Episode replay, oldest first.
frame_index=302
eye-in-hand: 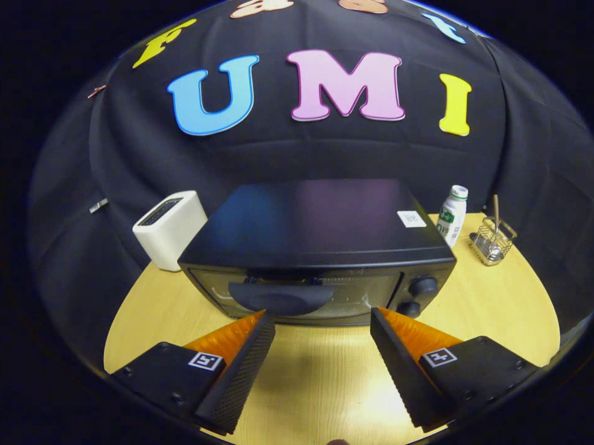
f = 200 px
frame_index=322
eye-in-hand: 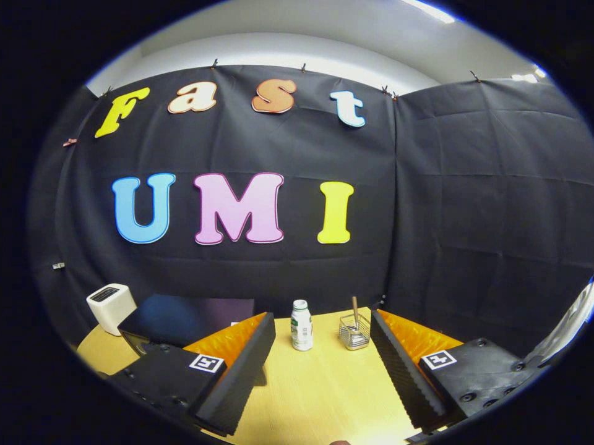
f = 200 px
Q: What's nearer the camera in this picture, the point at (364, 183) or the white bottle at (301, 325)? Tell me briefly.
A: Pretty sure it's the white bottle at (301, 325).
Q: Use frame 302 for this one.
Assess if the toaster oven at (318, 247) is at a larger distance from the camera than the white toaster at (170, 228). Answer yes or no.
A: no
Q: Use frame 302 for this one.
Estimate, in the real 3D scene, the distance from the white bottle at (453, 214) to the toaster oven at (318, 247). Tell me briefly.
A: 31.7cm
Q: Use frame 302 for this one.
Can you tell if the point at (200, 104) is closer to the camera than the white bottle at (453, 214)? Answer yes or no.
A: no
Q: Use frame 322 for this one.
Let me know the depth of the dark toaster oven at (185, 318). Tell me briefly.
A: It's about 36.5cm away.
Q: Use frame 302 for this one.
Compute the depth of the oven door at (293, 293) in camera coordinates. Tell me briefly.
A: Depth: 17.2cm.
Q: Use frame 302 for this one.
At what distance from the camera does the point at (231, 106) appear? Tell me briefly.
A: I'd say 50.9cm.
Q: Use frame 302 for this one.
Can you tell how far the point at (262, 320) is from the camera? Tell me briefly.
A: 12.5cm from the camera.
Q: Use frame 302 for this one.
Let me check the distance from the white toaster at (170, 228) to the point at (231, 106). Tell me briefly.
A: They're about 44.4cm apart.
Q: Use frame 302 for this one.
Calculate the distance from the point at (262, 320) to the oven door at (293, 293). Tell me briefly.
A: It comes to 5.2cm.
